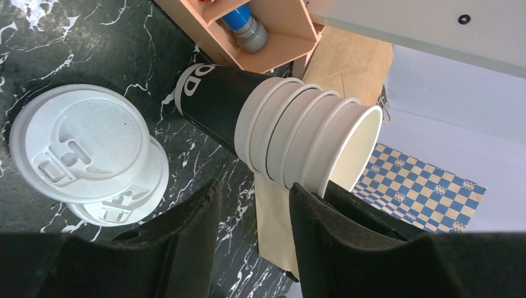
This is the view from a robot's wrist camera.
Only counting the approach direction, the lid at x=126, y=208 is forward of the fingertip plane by 3 centimeters.
